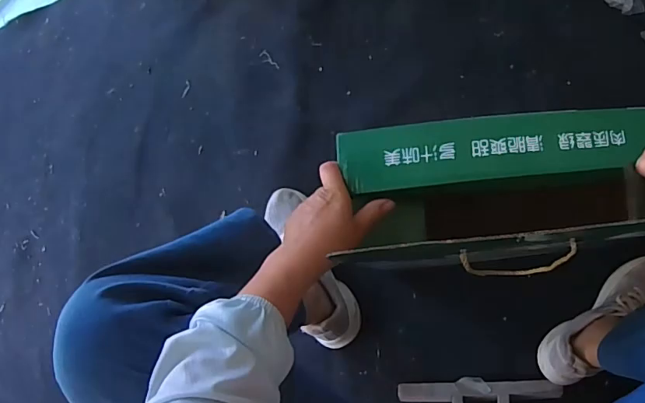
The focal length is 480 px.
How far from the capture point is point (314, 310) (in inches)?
24.87

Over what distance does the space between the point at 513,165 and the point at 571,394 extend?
403 mm

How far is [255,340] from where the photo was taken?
13.08 inches

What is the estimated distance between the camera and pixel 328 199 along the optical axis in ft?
1.513

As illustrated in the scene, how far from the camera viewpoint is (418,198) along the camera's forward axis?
0.504 m

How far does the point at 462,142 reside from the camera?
46.1 cm

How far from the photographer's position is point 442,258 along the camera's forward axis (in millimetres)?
477

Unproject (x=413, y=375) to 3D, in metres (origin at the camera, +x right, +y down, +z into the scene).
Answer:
(0.128, 0.260, 0.678)

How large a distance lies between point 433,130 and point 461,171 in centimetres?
5.1

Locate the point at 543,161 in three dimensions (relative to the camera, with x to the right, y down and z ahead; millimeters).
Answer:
(215, -42, 436)

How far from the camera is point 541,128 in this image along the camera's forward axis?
437 millimetres

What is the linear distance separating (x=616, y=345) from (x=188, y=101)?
2.637 ft

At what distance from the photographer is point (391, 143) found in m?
0.484

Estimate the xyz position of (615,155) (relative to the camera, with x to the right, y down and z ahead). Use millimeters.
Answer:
(287, -51, 412)

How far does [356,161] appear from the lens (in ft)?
1.612
